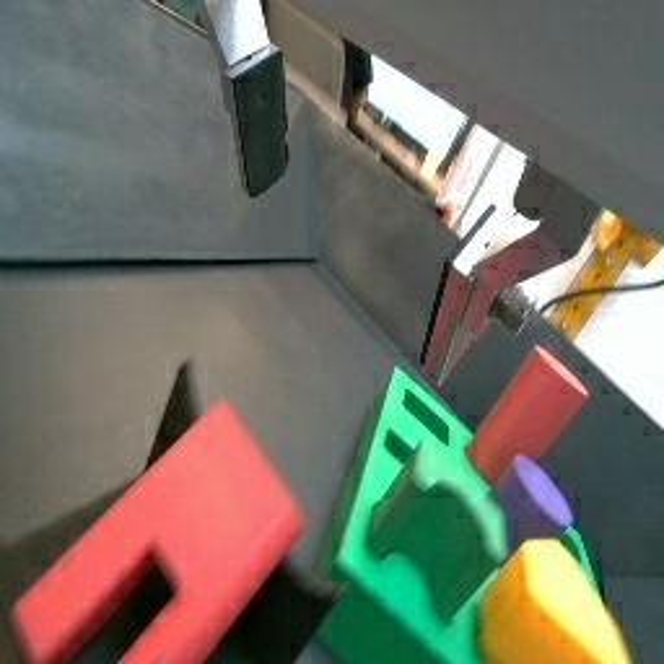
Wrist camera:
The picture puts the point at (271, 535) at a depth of 0.176 m.
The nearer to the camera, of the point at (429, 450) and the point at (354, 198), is the point at (429, 450).
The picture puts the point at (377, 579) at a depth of 0.231 m.
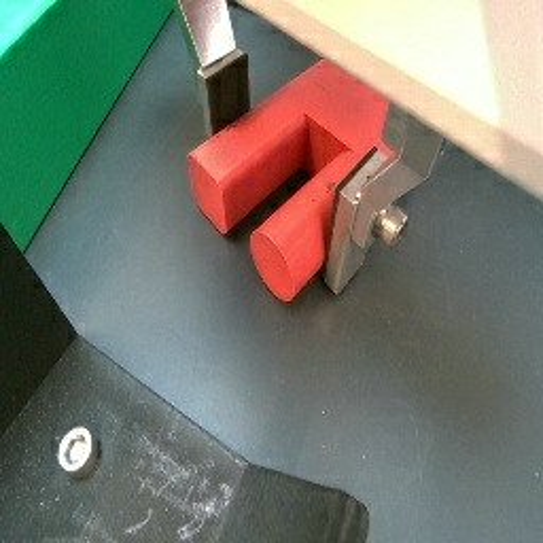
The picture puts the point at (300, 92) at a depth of 0.161 m.
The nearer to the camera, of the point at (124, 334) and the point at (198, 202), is the point at (124, 334).
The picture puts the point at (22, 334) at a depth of 0.097 m.
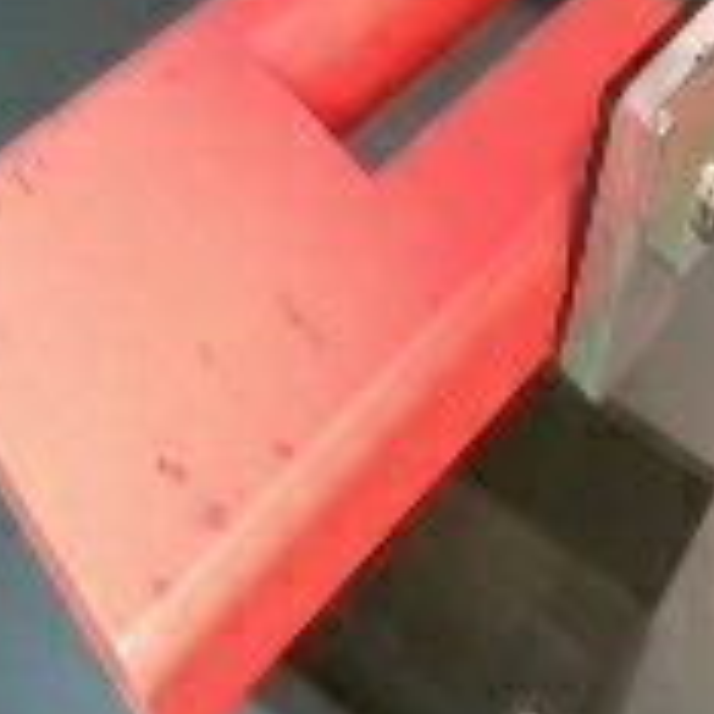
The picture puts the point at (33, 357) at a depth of 0.121 m.
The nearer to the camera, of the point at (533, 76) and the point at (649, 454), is the point at (533, 76).
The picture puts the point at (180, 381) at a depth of 0.120 m.
